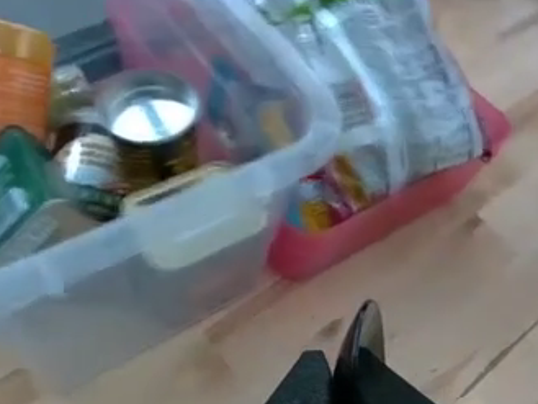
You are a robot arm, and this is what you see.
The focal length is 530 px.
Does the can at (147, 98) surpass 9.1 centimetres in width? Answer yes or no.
no
